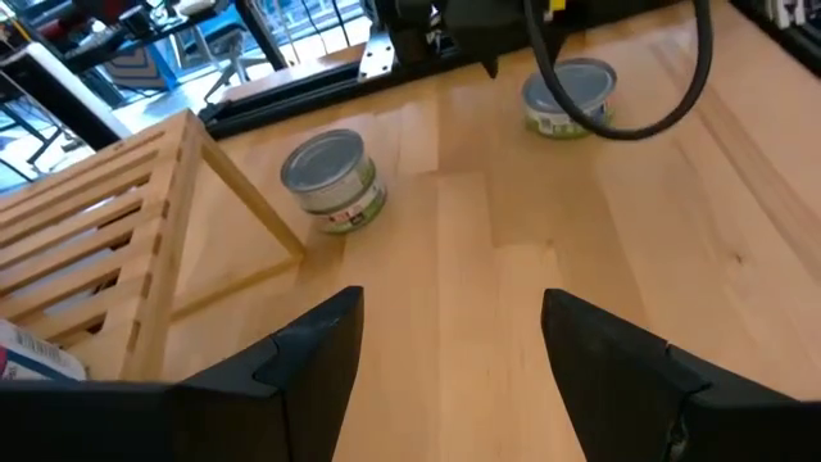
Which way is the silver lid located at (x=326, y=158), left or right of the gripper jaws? For the silver lid located at (x=326, y=158), it's left.
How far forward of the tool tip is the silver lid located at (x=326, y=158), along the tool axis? Something like 29.2 cm.
